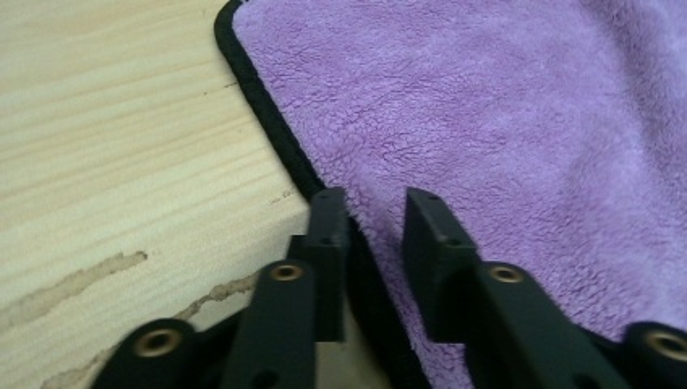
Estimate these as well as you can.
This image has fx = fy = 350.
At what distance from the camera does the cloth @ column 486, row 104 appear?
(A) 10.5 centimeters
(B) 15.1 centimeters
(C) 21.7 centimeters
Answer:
B
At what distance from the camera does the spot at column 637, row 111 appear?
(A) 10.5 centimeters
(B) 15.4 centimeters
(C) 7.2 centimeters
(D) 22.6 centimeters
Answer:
B
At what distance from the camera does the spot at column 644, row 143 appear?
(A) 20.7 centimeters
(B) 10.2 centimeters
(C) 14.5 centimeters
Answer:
C
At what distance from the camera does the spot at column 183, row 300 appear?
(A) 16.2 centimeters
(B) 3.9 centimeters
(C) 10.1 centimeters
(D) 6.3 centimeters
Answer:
C
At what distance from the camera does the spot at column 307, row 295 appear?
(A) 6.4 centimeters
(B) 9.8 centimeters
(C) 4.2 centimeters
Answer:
A
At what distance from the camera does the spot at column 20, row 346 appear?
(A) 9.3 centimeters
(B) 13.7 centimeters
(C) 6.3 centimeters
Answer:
A
